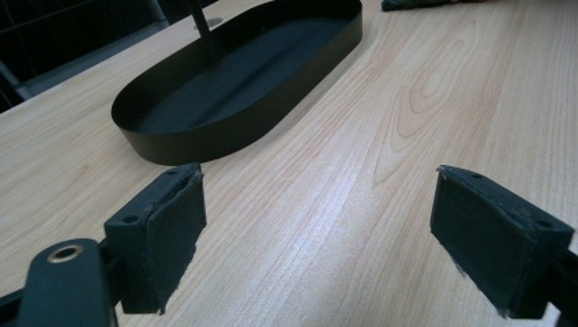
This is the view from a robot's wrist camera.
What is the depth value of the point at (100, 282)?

53 millimetres.

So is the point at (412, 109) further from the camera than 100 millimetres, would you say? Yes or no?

Yes.

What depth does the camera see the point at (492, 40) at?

270 millimetres.

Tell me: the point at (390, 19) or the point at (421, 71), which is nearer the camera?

The point at (421, 71).

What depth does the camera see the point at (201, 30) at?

318 millimetres.

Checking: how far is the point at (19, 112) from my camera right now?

362 millimetres.

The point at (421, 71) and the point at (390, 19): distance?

132 millimetres.

